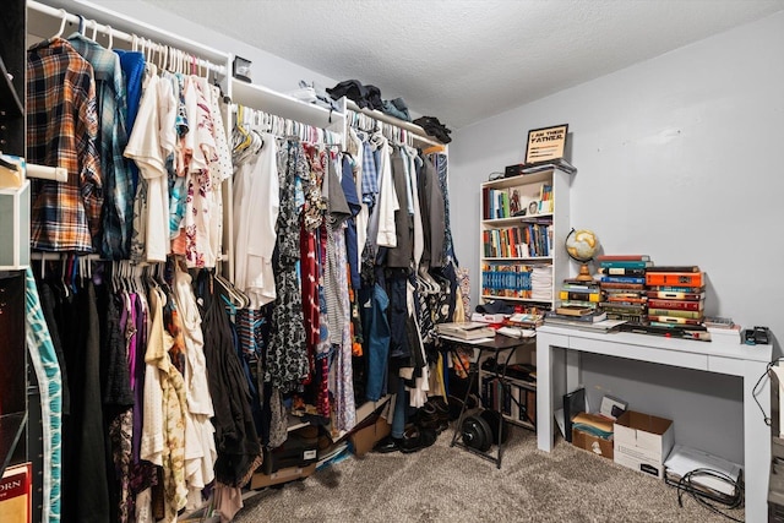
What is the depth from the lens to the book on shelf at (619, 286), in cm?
231.4
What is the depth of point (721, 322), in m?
1.983
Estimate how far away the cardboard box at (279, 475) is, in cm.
187.6
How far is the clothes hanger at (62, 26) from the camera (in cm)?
127.1
